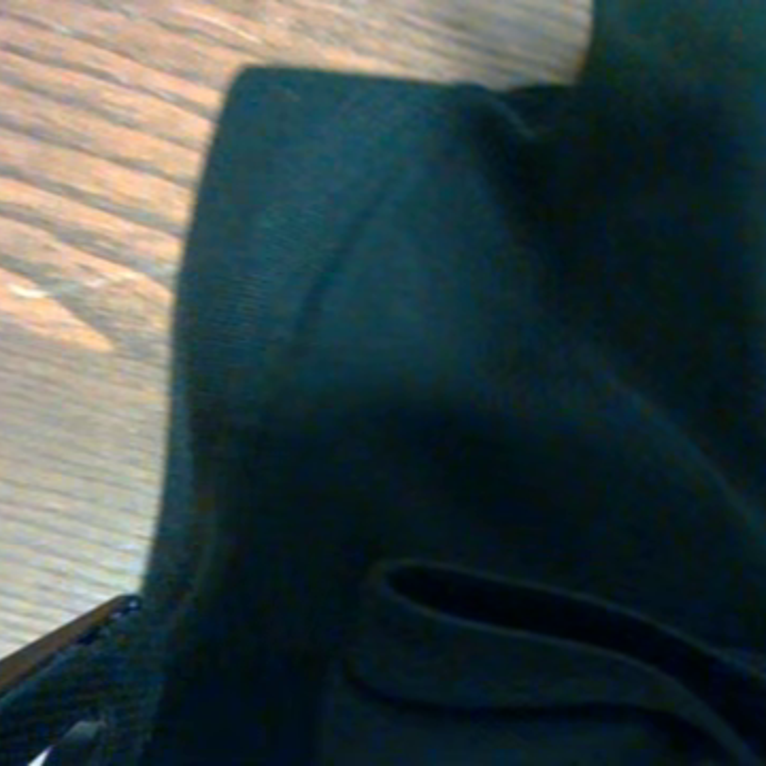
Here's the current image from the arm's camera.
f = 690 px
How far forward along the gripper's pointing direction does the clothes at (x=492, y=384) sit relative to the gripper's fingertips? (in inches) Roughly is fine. Looks like 3 inches.
